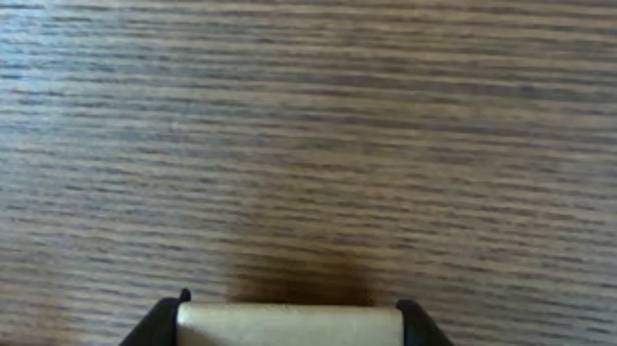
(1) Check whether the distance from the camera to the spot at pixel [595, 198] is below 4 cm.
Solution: No.
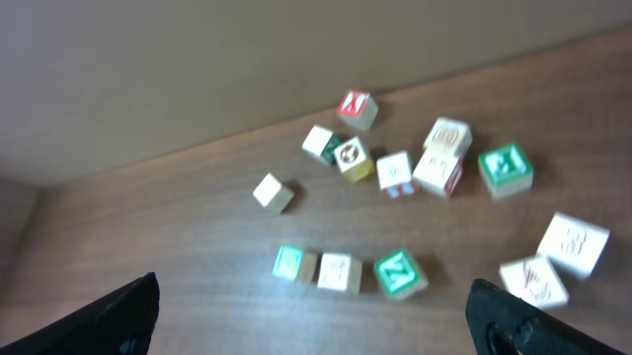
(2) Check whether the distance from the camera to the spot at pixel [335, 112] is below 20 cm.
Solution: No.
